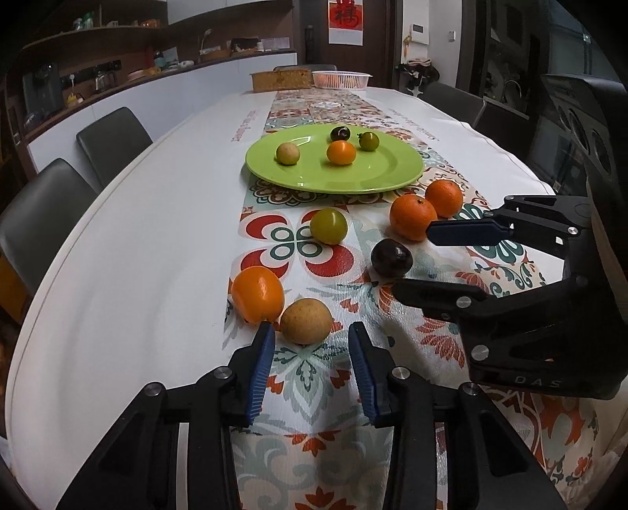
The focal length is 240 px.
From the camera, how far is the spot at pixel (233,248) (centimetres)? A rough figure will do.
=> ~19 centimetres.
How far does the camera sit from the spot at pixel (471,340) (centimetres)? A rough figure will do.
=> ~8 centimetres.
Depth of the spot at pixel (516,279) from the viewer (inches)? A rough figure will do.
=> ~6 inches.
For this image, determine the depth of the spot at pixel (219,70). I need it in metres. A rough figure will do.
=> ~1.35 metres.
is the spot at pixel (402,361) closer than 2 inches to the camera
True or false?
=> False.
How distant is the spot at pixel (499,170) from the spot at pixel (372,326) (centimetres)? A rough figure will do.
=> ~42 centimetres.
